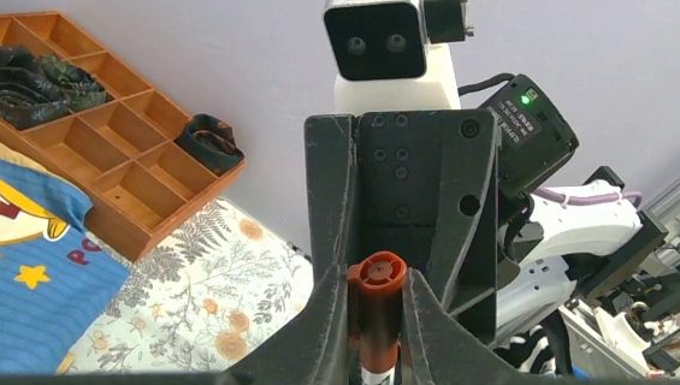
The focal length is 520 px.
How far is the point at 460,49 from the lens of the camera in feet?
2.326

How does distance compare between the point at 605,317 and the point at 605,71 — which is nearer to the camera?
the point at 605,71

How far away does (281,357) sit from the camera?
8.2 centimetres

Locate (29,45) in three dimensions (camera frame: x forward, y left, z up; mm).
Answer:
(718, 404, 192)

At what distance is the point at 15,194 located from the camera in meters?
0.546

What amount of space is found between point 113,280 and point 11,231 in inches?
4.00

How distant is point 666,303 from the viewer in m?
1.258

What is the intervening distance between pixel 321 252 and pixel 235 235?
570 millimetres

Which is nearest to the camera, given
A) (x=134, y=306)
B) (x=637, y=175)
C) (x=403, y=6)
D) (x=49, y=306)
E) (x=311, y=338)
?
(x=311, y=338)

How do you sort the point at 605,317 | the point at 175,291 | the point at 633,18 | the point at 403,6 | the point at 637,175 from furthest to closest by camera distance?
1. the point at 605,317
2. the point at 637,175
3. the point at 633,18
4. the point at 175,291
5. the point at 403,6

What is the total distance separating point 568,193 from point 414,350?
41.2cm

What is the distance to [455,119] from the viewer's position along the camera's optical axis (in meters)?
0.212

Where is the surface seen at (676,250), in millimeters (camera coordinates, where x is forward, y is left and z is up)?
(934, -650, -112)

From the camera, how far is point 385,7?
21.5 cm

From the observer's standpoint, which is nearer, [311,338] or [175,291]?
[311,338]

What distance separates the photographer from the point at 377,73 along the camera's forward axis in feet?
0.799

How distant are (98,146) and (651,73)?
72.6 centimetres

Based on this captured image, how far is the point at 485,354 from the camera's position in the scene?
81mm

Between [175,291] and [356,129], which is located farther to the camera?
[175,291]

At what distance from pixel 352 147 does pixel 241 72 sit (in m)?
0.604

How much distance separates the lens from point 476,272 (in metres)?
0.216

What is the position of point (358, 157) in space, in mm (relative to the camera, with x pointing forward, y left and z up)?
(228, -8, 15)

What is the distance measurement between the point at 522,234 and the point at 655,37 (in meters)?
0.475
